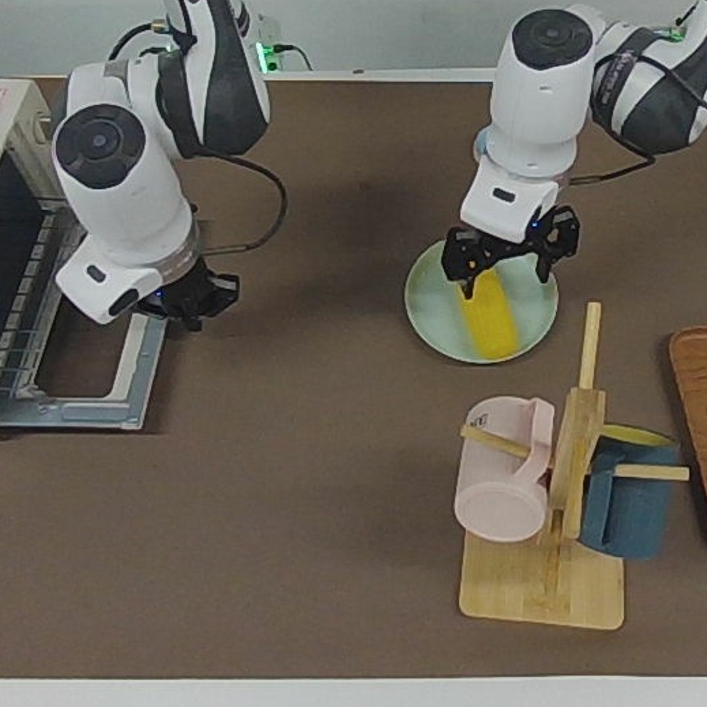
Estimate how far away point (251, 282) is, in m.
1.03
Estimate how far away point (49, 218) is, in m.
1.03
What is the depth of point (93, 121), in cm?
66.0
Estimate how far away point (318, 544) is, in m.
0.85
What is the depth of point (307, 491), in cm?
88.5
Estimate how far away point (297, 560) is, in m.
0.84
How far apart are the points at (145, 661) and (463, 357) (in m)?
0.44
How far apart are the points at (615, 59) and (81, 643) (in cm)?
74.1
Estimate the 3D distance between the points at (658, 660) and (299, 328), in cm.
52.2
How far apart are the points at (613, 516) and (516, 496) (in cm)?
7.9
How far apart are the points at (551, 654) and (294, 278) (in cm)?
51.8
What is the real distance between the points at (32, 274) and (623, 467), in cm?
72.9
